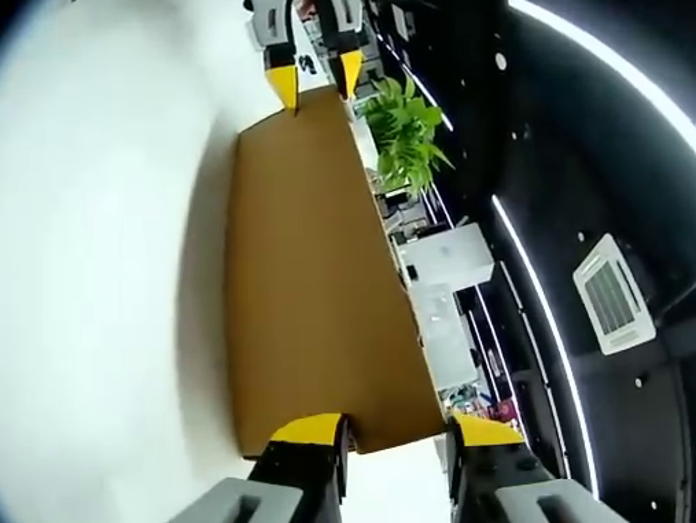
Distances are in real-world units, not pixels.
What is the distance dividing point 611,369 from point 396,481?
328.0 centimetres

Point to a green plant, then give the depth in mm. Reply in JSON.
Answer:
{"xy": [407, 131], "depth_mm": 718}

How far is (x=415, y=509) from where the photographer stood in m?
0.364

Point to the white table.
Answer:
[91,295]

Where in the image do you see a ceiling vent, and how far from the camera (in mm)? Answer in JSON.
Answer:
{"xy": [612, 295], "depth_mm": 1649}

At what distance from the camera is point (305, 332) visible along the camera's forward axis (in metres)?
0.141

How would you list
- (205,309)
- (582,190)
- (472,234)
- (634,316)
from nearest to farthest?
(205,309), (634,316), (582,190), (472,234)

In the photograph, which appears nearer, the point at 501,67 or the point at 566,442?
the point at 501,67

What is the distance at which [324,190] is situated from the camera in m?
0.177

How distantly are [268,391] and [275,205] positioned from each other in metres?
0.119

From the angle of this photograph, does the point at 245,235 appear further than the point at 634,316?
No

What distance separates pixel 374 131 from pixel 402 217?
16.016ft

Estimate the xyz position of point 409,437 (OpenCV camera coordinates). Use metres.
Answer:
(0.024, 0.073, 0.102)

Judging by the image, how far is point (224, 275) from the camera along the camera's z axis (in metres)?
0.192

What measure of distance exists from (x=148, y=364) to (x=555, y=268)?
3805 mm

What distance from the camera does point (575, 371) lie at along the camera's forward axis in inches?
107.09

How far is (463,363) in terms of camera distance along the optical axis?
41.52 inches

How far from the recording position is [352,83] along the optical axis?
229mm

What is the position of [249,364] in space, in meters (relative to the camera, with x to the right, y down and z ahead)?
(-0.057, 0.056, 0.149)

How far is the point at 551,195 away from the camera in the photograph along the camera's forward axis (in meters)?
2.571
